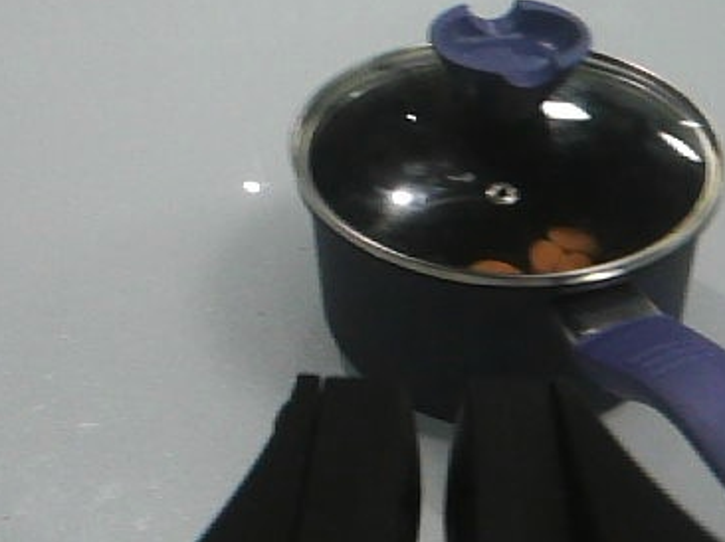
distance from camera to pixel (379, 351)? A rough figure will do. around 382 millimeters
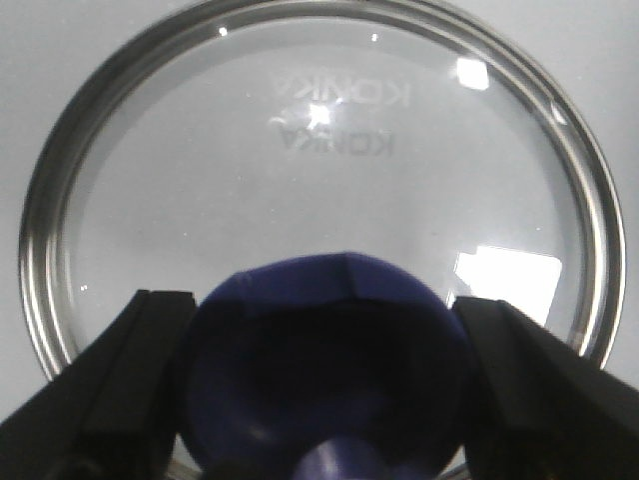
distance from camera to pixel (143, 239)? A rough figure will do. around 151 millimeters
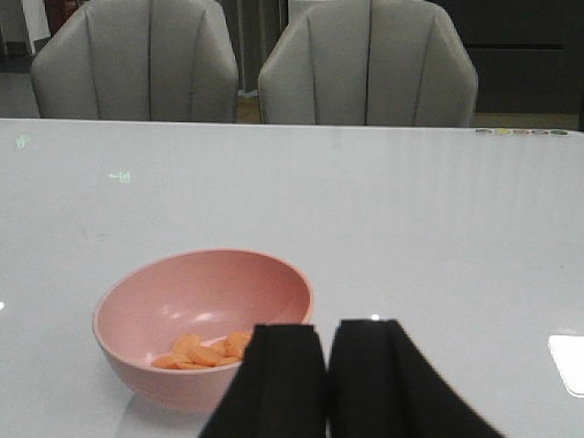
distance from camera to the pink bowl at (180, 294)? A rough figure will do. around 409 millimeters
